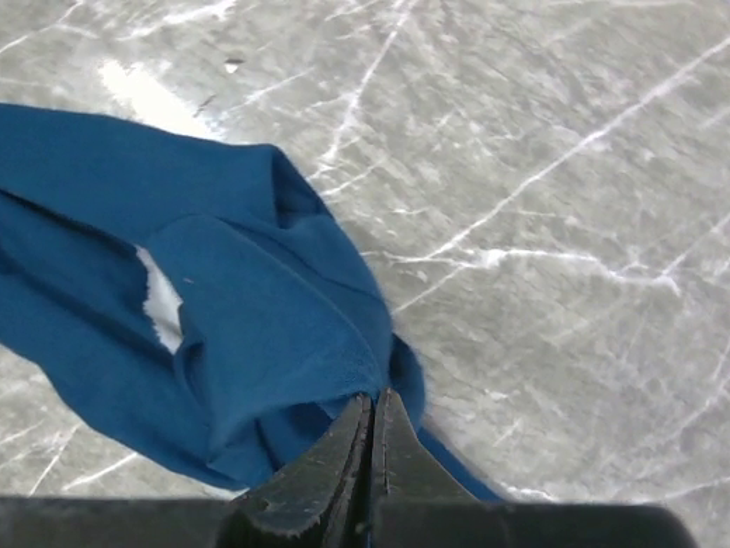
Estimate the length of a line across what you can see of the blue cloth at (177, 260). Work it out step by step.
Actual size ≈ 21.0 cm
Opposite edges: (144, 454), (199, 140)
Size in the image = √((199 - 144)² + (454 - 140)²) = 319 px
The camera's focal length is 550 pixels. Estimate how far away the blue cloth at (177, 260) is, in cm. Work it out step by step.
Depth = focal length × actual size / size in the image = 550 × 21.0 / 319 = 36.2 cm
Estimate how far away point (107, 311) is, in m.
0.369
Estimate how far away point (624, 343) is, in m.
0.424
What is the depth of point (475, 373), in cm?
41.5
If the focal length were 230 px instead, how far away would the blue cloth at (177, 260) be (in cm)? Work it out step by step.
Depth = focal length × actual size / size in the image = 230 × 21.0 / 319 = 15.1 cm
